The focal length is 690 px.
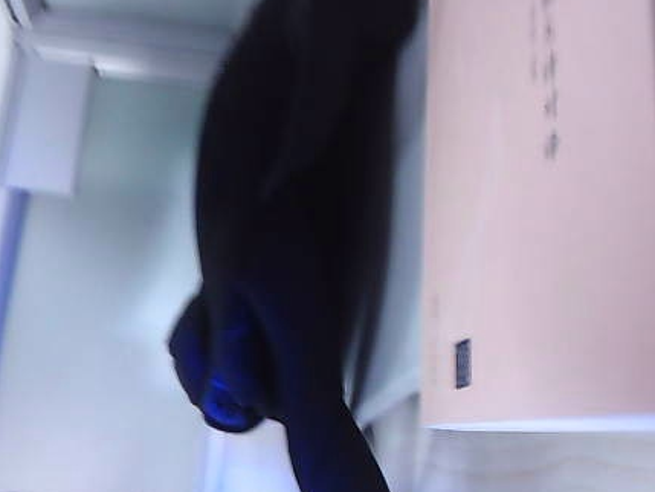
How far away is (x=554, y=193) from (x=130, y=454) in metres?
0.687

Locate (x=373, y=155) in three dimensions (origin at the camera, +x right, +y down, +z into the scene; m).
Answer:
(0.030, -0.059, 0.457)

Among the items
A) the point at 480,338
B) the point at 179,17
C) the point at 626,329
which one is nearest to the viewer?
the point at 626,329

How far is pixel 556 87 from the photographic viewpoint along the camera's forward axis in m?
0.195

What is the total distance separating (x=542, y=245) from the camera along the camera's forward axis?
190mm

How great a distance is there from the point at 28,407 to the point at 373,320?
49.8 cm

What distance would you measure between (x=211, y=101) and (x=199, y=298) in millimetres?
115

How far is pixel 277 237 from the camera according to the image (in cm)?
36.7

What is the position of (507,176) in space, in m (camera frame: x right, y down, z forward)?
(0.055, -0.021, 0.219)

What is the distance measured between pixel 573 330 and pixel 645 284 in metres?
0.026

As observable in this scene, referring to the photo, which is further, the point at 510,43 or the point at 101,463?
the point at 101,463

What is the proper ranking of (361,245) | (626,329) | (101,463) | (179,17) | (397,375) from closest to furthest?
(626,329)
(397,375)
(361,245)
(101,463)
(179,17)

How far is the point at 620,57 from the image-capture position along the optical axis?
0.168 m

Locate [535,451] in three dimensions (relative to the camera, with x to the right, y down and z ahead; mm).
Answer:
(99, 98, 338)

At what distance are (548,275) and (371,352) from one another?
271mm

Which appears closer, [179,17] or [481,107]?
[481,107]

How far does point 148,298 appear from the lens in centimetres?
82.4

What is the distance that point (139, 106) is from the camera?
88.9cm

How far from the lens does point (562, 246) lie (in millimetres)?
180

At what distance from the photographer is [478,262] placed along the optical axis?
234 millimetres

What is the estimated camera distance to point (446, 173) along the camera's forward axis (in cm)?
27.8

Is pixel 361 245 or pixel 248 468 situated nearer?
pixel 361 245

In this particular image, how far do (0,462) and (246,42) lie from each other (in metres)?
0.577
